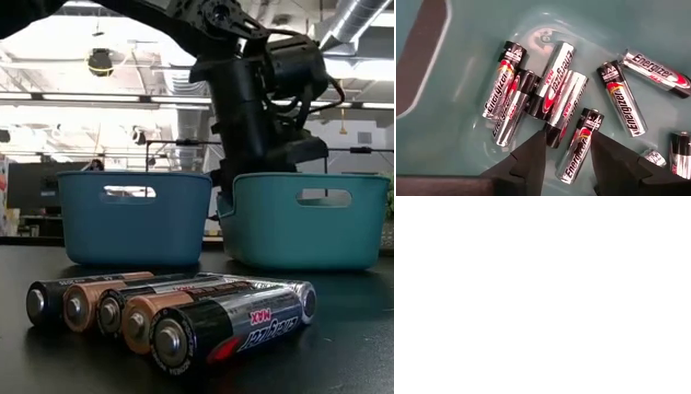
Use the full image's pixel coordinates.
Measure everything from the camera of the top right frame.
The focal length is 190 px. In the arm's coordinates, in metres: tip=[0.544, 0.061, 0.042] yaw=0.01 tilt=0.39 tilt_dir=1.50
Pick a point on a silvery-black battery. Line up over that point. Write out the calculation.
Silvery-black battery: pixel (578, 146)
Where the gripper would land: (566, 139)
Offset right in the image ≈ 0.007 m
Offset up in the image ≈ -0.004 m
Image right, in the arm's axes = (cos(yaw), sin(yaw)) = (cos(0.01), sin(0.01)) = (1.000, 0.010)
Image up, in the arm's axes = (-sin(yaw), cos(yaw)) = (-0.010, 1.000)
Move = offset right · image right + offset up · image up = 0.007 · (1.000, 0.010) + (-0.004) · (-0.010, 1.000) = (0.007, -0.004) m
New position = tip + move = (0.544, 0.061) + (0.007, -0.004) = (0.551, 0.057) m
Distance to move = √(0.007² + (-0.004)²) = 0.008 m
Lined up to begin with (within 0.02 m)? 0.008 < 0.02, so yes
